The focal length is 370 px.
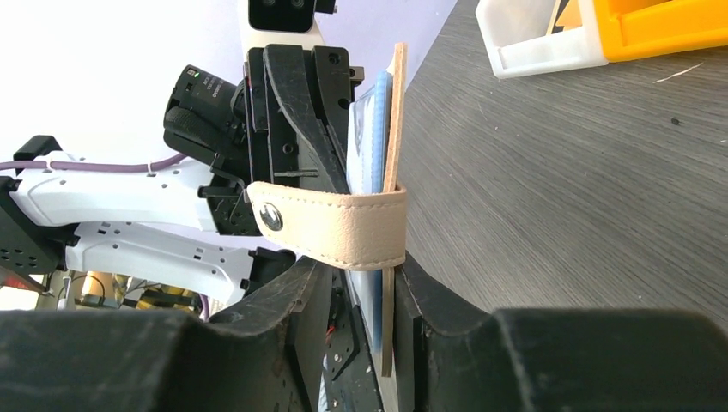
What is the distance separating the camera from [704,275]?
18.8 cm

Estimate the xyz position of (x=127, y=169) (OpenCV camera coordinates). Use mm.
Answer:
(-228, -36, 352)

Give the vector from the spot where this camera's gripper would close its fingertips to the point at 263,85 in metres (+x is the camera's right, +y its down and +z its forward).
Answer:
(-0.058, -0.089, 0.070)

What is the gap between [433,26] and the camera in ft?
2.048

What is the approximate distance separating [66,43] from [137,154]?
0.196 metres

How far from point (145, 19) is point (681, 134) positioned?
697mm

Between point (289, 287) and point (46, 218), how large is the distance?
391 mm

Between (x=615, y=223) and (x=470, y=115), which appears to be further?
(x=470, y=115)

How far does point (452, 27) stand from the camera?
559mm

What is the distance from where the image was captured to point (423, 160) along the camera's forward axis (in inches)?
19.40

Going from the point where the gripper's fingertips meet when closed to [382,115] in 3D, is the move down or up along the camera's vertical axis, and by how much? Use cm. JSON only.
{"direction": "up", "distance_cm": 4.2}

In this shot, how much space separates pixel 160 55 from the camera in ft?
2.001

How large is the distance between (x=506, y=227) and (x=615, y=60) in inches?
5.67

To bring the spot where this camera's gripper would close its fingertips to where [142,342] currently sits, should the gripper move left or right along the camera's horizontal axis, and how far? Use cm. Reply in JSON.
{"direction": "left", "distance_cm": 1.6}

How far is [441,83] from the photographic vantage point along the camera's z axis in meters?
0.527

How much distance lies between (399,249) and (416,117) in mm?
485

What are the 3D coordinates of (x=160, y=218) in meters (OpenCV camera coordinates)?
(-0.199, 0.011, 0.357)

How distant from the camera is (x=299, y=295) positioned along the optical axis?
87mm

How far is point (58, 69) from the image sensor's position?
595 millimetres

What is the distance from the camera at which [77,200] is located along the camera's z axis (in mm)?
343

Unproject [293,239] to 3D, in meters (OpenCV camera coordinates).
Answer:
(-0.021, 0.009, 0.109)

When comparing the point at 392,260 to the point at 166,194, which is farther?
the point at 166,194

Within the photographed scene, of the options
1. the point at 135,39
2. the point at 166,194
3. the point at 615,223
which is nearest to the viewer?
the point at 615,223

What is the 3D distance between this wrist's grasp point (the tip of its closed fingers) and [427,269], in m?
0.263

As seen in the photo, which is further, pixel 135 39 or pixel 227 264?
pixel 135 39

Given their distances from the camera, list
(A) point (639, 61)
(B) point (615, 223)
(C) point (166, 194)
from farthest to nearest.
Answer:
1. (C) point (166, 194)
2. (A) point (639, 61)
3. (B) point (615, 223)

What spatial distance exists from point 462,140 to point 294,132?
0.264 meters
